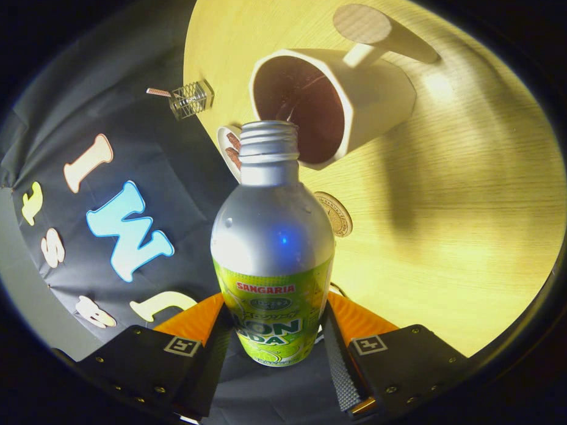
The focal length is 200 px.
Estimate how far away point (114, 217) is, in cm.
57.5
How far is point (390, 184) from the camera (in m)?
0.200
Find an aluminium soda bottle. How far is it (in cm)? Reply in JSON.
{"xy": [273, 234], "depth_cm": 7.9}
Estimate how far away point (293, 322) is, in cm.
9.4
